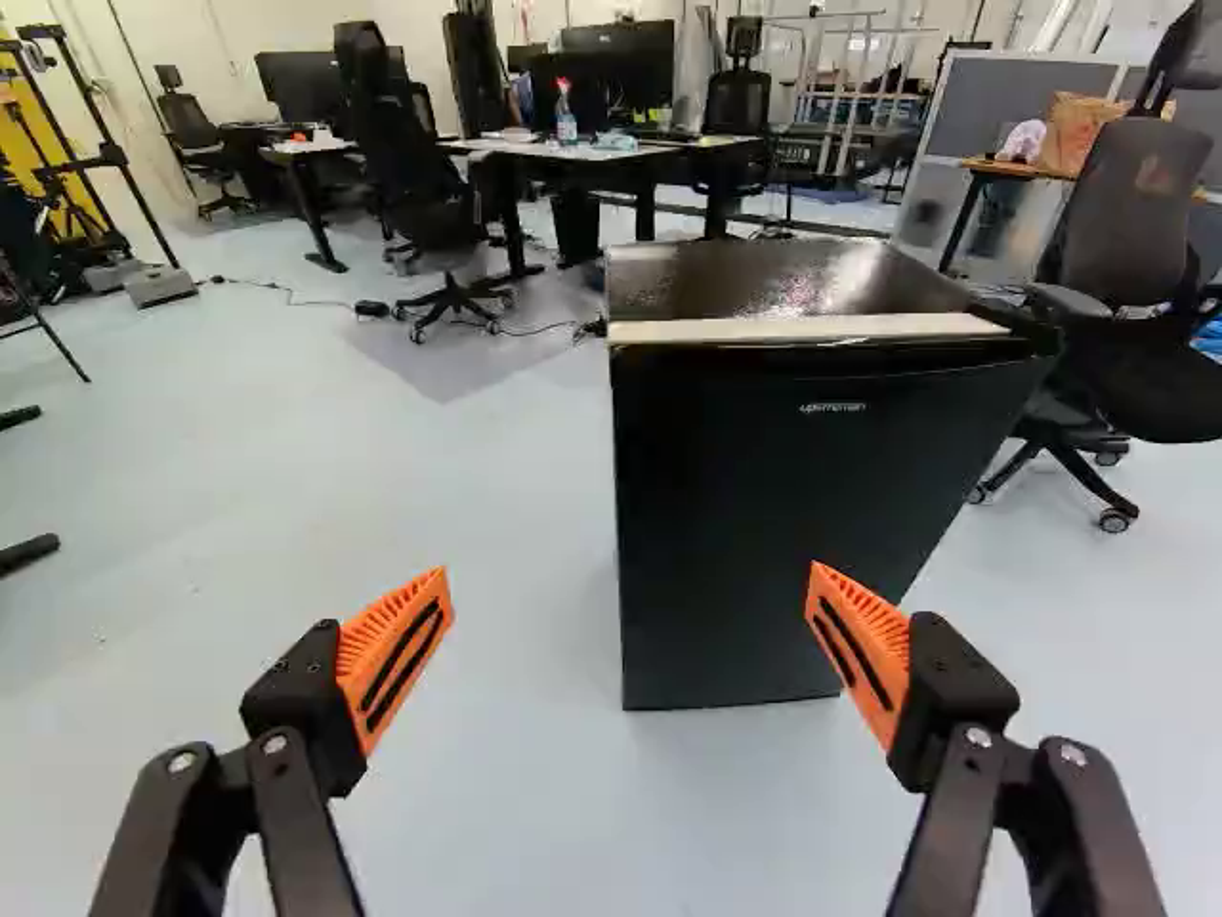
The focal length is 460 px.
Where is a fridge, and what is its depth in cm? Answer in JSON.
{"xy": [783, 545], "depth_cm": 62.7}
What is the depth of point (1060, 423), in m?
1.26
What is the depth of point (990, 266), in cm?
296.9
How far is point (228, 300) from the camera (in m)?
2.83
